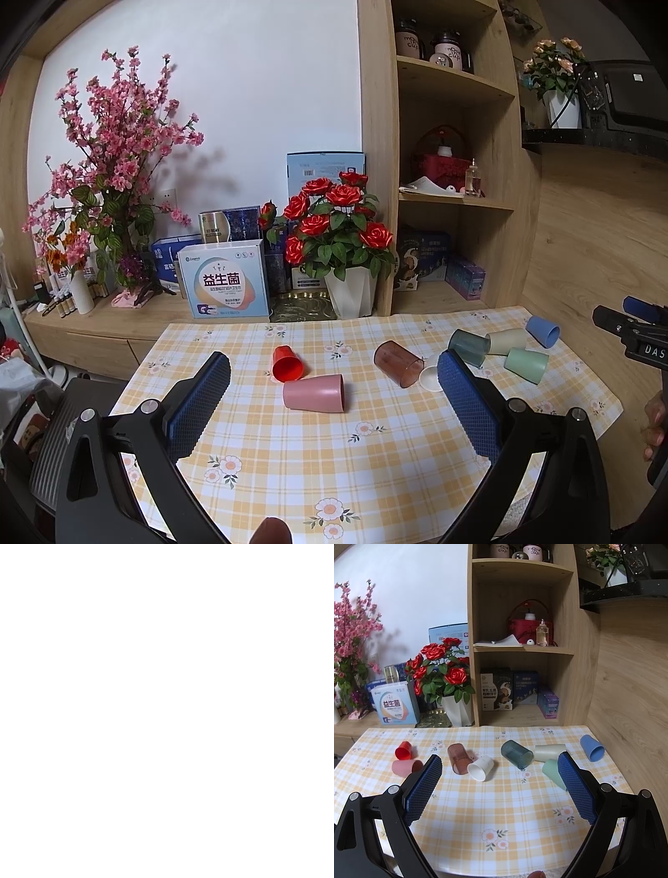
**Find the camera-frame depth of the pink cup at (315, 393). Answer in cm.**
40.9

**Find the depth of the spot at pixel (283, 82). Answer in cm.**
75.3

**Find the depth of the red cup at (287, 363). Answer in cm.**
51.3

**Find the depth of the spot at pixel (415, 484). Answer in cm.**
28.0

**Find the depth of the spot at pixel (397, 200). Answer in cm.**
60.3

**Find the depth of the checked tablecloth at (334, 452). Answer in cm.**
35.1

